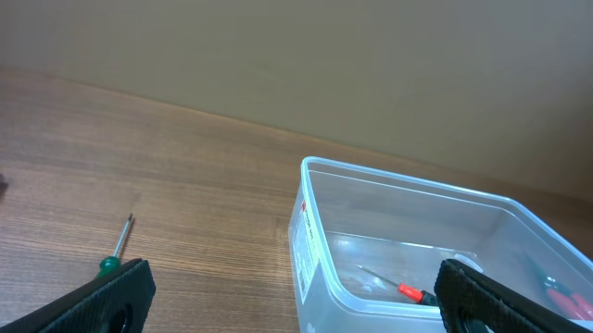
Coming at the green screwdriver seen at column 107, row 263 from the side opposite the gripper: is that from the right or left in the image?
left

Looking at a see-through print of this image from behind, is the green screwdriver seen at column 107, row 263 to the left or right of the red-handled screwdriver seen at column 421, row 296?
right

